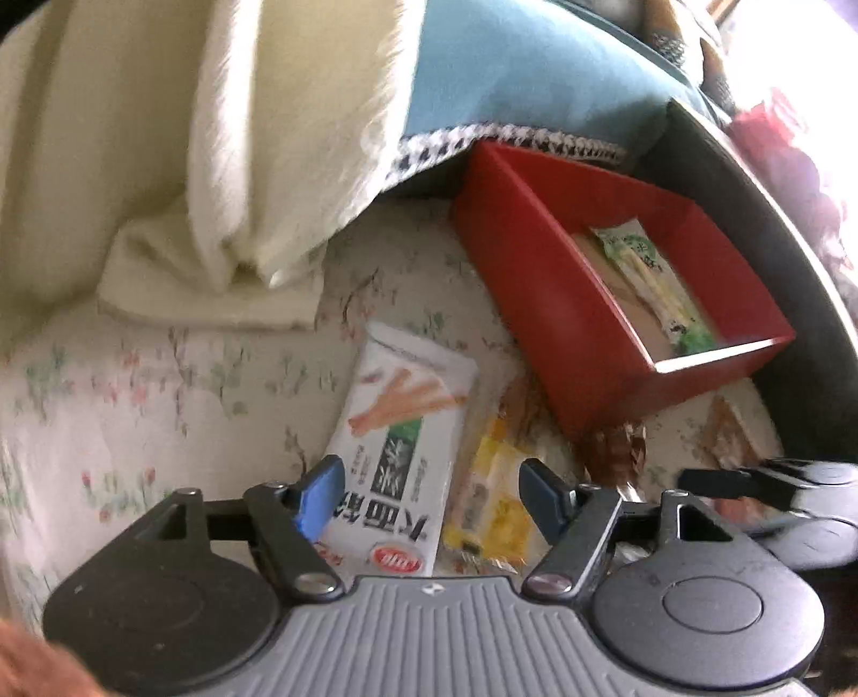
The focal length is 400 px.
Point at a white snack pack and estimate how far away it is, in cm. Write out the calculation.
Position in the image: (397, 434)
Endpoints: (329, 444), (451, 472)
Apparent size = √((451 - 329)² + (472 - 444)²) = 125 px
True size ≈ 5.9 cm
Depth = focal length · true size / apparent size = 400 · 5.9 / 125 = 18.9 cm
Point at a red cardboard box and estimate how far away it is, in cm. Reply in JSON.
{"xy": [519, 209], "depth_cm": 20.0}
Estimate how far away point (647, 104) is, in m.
0.29
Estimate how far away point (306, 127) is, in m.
0.13
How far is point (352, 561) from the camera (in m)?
0.15
